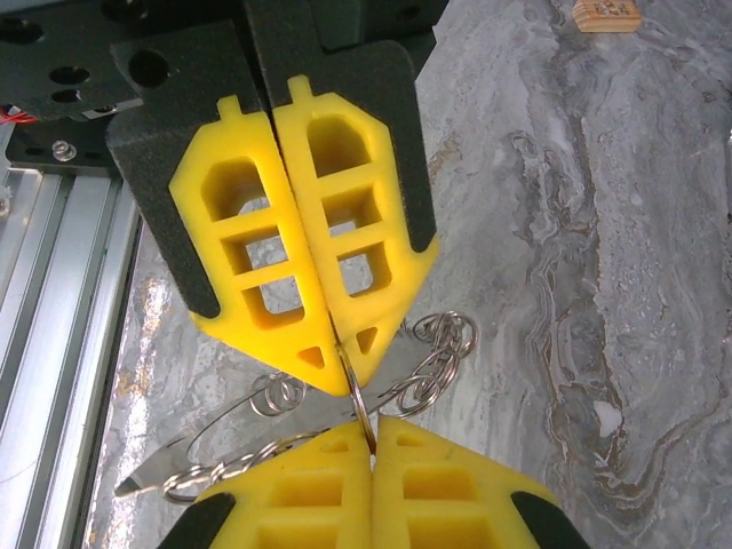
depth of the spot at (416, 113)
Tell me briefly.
Depth: 0.083 m.
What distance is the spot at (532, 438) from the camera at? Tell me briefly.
The spot at (532, 438) sits about 0.264 m away.
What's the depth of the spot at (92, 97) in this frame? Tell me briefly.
0.090 m from the camera.
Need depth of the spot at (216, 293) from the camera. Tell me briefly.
I'd say 0.085 m.
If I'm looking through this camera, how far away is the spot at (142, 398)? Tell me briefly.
The camera is 0.241 m from the spot at (142, 398).
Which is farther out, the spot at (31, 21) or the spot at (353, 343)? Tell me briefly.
The spot at (353, 343) lies farther out.
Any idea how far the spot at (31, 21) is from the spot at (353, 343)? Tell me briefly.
Looks like 0.077 m.
